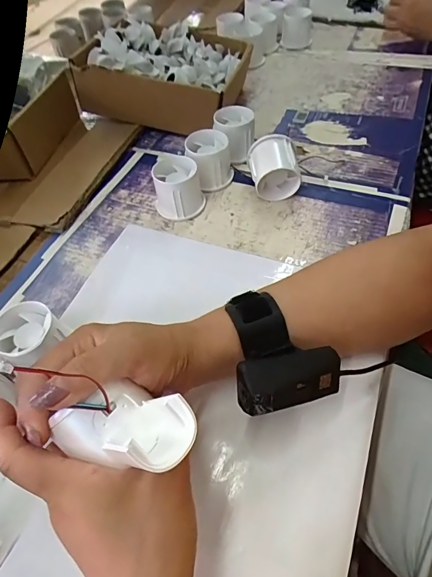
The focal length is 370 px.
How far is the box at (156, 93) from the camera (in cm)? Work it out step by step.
Endpoints: (74, 54), (240, 92)
Actual size ≈ 25.2 cm
Apparent size = √((240 − 74)² + (92 − 54)²) = 170 px
Distance from the camera = focal length × actual size / apparent size = 370 × 25.2 / 170 = 54.8 cm
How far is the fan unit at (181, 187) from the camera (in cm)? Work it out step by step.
Endpoints: (177, 155), (177, 221)
Actual size ≈ 7.5 cm
Apparent size = 221 − 155 = 66 px
Distance from the camera = focal length × actual size / apparent size = 370 × 7.5 / 66 = 42.0 cm
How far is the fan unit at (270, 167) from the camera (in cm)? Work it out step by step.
Endpoints: (274, 133), (274, 201)
Actual size ≈ 7.8 cm
Apparent size = 201 − 133 = 68 px
Distance from the camera = focal length × actual size / apparent size = 370 × 7.8 / 68 = 42.4 cm
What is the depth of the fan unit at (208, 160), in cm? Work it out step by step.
Endpoints: (208, 129), (208, 191)
Actual size ≈ 7.6 cm
Apparent size = 191 − 129 = 62 px
Distance from the camera = focal length × actual size / apparent size = 370 × 7.6 / 62 = 45.4 cm
